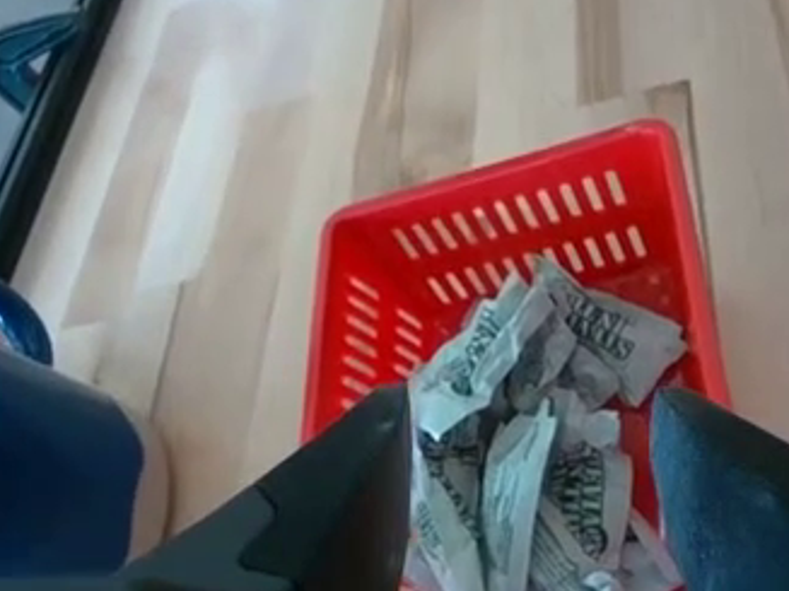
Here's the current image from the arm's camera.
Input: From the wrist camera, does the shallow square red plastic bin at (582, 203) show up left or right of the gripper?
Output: right
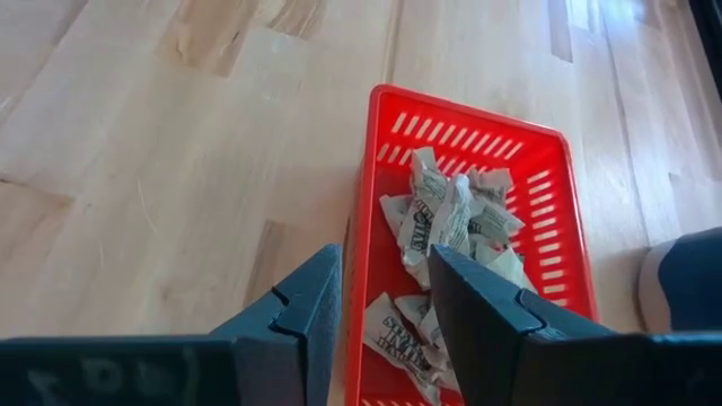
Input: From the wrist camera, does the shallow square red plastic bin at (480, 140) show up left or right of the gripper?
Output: right
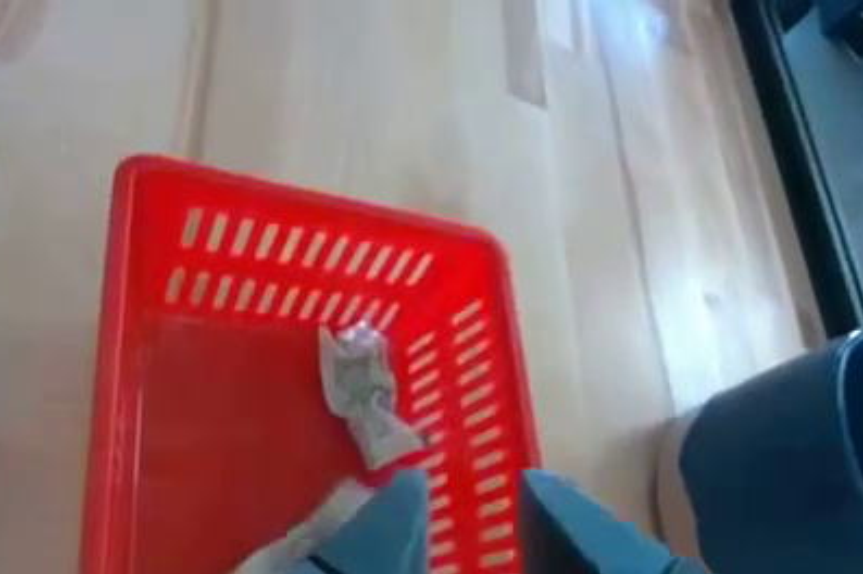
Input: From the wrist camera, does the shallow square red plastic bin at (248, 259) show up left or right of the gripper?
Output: left
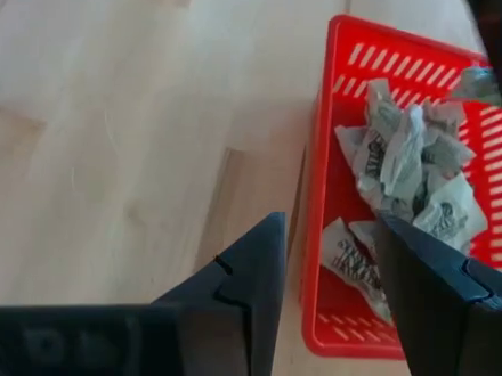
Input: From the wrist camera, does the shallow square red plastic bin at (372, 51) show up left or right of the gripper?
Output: right
